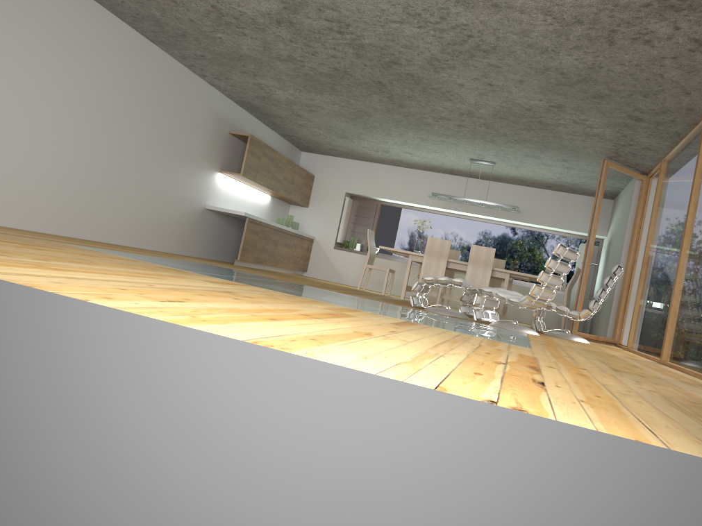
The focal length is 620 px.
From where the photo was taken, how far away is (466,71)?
6.09 m

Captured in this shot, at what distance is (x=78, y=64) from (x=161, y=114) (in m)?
1.54

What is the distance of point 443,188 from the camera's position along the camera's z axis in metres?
11.6

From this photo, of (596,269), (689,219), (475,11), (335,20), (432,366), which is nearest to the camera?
(432,366)

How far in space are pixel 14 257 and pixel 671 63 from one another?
4.95 meters

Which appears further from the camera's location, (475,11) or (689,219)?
(689,219)

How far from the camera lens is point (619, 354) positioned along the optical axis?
6048mm

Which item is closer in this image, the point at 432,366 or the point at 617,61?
the point at 432,366

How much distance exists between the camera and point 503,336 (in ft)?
15.8

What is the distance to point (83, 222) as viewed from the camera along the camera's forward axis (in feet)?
22.3

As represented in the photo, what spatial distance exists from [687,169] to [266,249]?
6200mm

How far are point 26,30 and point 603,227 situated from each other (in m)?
7.09

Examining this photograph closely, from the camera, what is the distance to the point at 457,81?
6436 millimetres

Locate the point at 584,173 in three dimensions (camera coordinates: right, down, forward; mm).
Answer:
(3538, -1364, 9295)

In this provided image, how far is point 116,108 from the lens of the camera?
691 cm

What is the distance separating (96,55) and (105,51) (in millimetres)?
148

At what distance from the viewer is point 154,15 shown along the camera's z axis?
6.34 m

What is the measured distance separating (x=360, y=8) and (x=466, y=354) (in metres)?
3.61

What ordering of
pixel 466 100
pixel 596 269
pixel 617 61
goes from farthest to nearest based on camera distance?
pixel 596 269 > pixel 466 100 > pixel 617 61

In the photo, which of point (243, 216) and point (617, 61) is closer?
point (617, 61)

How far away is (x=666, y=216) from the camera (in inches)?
272

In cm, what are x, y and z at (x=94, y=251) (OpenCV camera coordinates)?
(-196, -9, 469)

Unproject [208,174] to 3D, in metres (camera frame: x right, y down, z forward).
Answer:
(-2.12, -1.32, 9.12)
